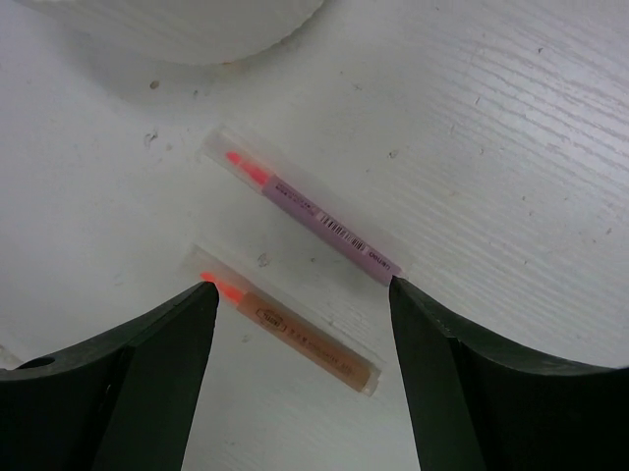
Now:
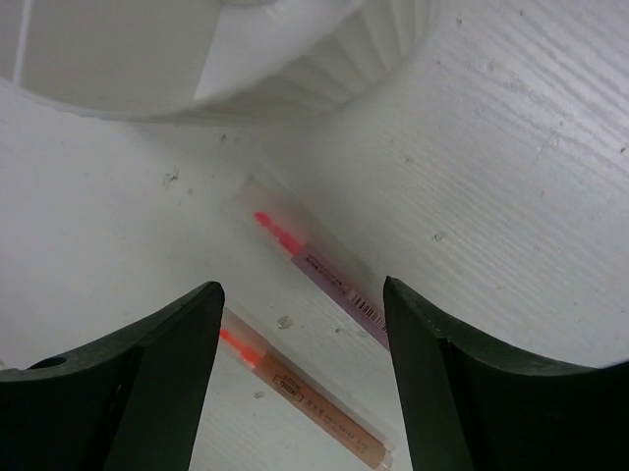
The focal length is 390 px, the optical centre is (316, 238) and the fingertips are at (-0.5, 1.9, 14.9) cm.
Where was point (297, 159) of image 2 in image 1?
[260, 101]
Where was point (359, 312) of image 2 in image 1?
[328, 230]
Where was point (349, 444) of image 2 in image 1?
[333, 368]
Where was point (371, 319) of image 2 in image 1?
[342, 240]
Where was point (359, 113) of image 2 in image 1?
[309, 51]
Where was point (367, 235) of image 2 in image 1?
[328, 160]
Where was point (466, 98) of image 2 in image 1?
[398, 25]
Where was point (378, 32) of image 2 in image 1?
out of view
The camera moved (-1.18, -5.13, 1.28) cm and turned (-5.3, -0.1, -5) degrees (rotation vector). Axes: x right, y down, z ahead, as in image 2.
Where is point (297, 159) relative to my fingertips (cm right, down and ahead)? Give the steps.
In image 1: (260, 101)
Lens distortion: small
With the camera's turn undone = (260, 101) rotated by (5.3, 0.1, 5) degrees = (273, 54)
Shift in y = 54 − 159 = -105 px
Pixels from centre = 54 − 238 = -184 px
Depth = (focal length × move down − pixels from centre × move ahead) / shift = (390 × (-5.13) − (-184) × 1.28) / (-105) = (-2000.7 − (-235.52)) / (-105) = -1765.18 / (-105) = 16.8 cm
Right of the camera = (x − centre x) × depth / focal length = (297 − 316) × 16.8 / 390 = -0.8 cm
Down from the camera = (y − centre y) × depth / focal length = (159 − 238) × 16.8 / 390 = -3.4 cm
Offset = (right, down, depth) − fingertips = (-0.8, -3.4, 16.8) − (-0.5, 1.9, 14.9) = (-0.3, -5.3, 1.9) cm
Between the fingers? no
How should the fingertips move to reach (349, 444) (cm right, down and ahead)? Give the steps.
In image 1: (333, 368)
Lens distortion: small
With the camera's turn undone = (333, 368) rotated by (5.3, 0.1, 5) degrees = (324, 330)
Shift in y = 330 − 444 = -114 px
Pixels from centre = 330 − 238 = 92 px
Depth = (focal length × move down − pixels from centre × move ahead) / shift = (390 × (-5.13) − 92 × 1.28) / (-114) = (-2000.7 − 117.76) / (-114) = -2118.46 / (-114) = 18.6 cm
Right of the camera = (x − centre x) × depth / focal length = (349 − 316) × 18.6 / 390 = 1.6 cm
Down from the camera = (y − centre y) × depth / focal length = (444 − 238) × 18.6 / 390 = 9.8 cm
Offset = (right, down, depth) − fingertips = (1.6, 9.8, 18.6) − (-0.5, 1.9, 14.9) = (2.1, 7.9, 3.7) cm
Between the fingers? no
